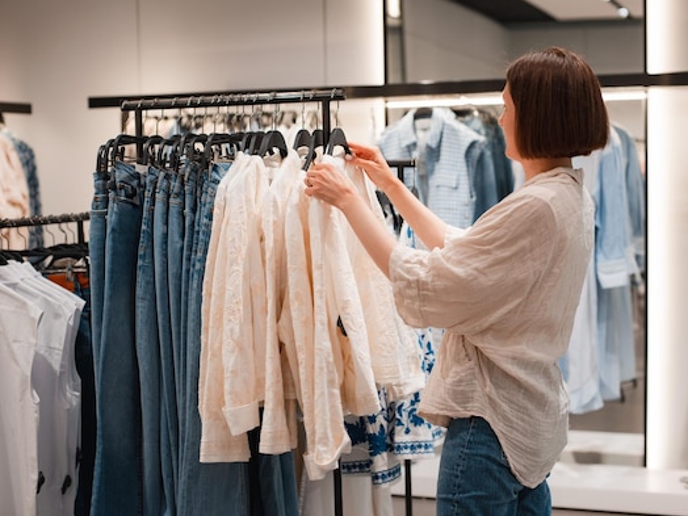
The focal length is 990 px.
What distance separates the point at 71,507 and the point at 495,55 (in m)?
3.01

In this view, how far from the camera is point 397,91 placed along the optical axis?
15.0ft

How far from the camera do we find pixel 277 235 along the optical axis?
2.51 meters

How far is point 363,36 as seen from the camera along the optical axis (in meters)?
5.23

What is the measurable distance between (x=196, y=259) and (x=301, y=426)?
0.64 meters

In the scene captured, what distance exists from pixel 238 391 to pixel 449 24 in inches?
122

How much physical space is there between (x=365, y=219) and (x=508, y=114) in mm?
389

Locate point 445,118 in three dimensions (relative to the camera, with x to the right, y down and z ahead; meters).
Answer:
(0.48, -0.65, 4.65)

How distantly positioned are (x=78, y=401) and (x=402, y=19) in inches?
110

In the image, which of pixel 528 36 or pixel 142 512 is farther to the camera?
pixel 528 36

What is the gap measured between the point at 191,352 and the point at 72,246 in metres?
1.23

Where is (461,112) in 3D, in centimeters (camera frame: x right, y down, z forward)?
(57, -71, 482)

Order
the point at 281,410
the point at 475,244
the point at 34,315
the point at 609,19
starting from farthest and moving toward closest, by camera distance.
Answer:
the point at 609,19 > the point at 34,315 > the point at 281,410 > the point at 475,244

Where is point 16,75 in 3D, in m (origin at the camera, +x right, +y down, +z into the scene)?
(-1.95, -1.09, 5.87)

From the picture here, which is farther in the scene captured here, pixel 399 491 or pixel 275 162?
pixel 399 491

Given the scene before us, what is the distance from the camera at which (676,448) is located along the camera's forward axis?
16.0 ft

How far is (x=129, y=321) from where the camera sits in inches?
110

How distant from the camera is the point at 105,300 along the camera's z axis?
276cm

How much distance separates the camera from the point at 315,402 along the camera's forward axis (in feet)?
7.88

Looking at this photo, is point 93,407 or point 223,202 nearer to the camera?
point 223,202

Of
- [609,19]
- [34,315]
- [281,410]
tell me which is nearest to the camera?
[281,410]

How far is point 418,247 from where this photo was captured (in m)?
3.19

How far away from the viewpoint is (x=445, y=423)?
216 cm
